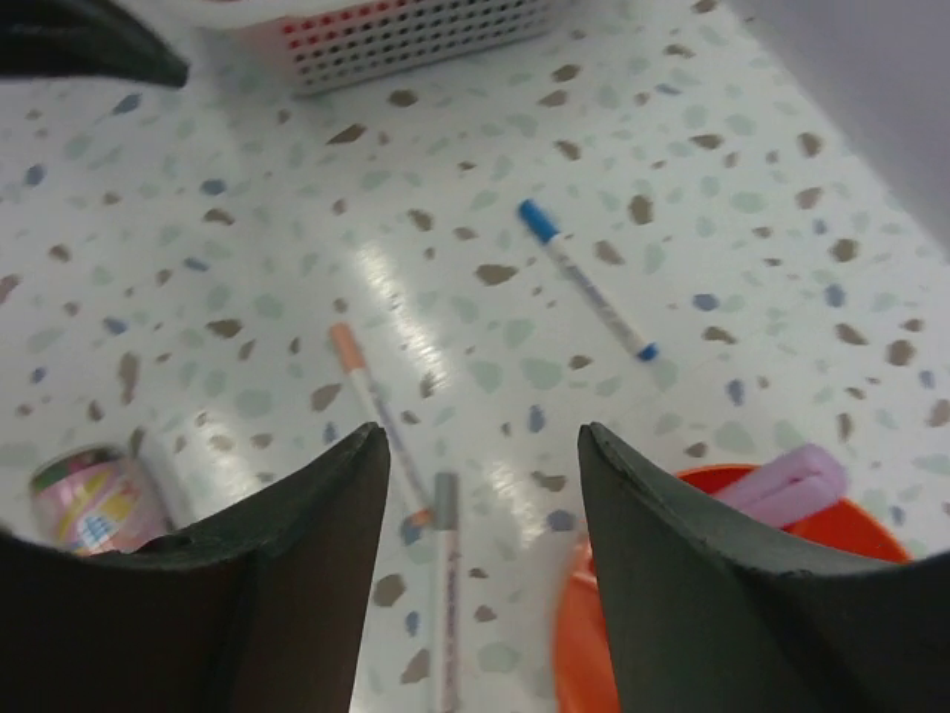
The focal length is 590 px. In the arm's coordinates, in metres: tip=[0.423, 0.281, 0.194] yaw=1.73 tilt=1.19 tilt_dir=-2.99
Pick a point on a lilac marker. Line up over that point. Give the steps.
Lilac marker: at (787, 482)
Going straight down, the gripper lands at: (476, 498)
Offset right in the picture ~ 0.118 m
Offset up in the picture ~ -0.003 m
Picture right, in the arm's axes = (cos(yaw), sin(yaw)) = (cos(1.73), sin(1.73)) = (-0.159, 0.987)
Picture up, in the arm's axes = (-sin(yaw), cos(yaw)) = (-0.987, -0.159)
Move = offset right * picture right + offset up * picture up = 0.118 * (-0.159, 0.987) + (-0.003) * (-0.987, -0.159) = (-0.016, 0.117) m
Goal = tip + move = (0.423, 0.281) + (-0.016, 0.117) = (0.407, 0.398) m
Distance to move = sqrt((-0.016)**2 + 0.117**2) = 0.118 m
Lined up to begin with (within 0.02 m)? 0.118 >= 0.02, so no
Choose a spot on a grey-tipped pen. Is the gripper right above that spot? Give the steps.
Grey-tipped pen: at (447, 571)
Going straight down, the gripper lands at: (476, 498)
Offset right in the picture ~ -0.015 m
Offset up in the picture ~ -0.038 m
Picture right, in the arm's axes = (cos(yaw), sin(yaw)) = (cos(1.73), sin(1.73)) = (-0.159, 0.987)
Picture up, in the arm's axes = (-sin(yaw), cos(yaw)) = (-0.987, -0.159)
Move = offset right * picture right + offset up * picture up = -0.015 * (-0.159, 0.987) + (-0.038) * (-0.987, -0.159) = (0.040, -0.009) m
Goal = tip + move = (0.423, 0.281) + (0.040, -0.009) = (0.463, 0.272) m
Distance to move = sqrt(0.040**2 + (-0.009)**2) = 0.041 m
Lined up (within 0.02 m)? 0.041 >= 0.02, so no
